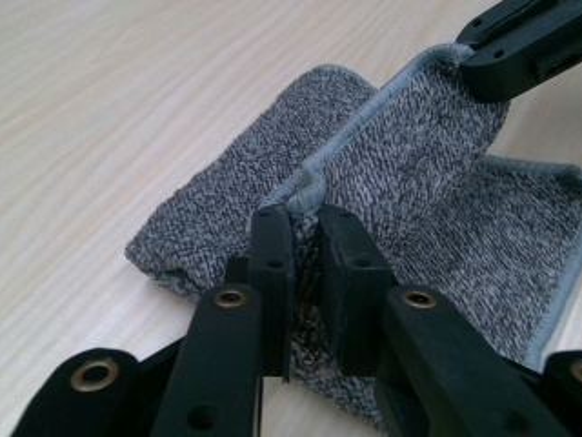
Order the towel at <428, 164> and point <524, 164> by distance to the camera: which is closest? towel at <428, 164>
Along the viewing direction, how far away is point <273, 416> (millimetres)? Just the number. 137
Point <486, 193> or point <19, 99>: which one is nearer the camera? point <486, 193>
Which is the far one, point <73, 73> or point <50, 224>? point <73, 73>
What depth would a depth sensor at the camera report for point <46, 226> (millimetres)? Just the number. 181
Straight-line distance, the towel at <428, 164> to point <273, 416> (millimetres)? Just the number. 98
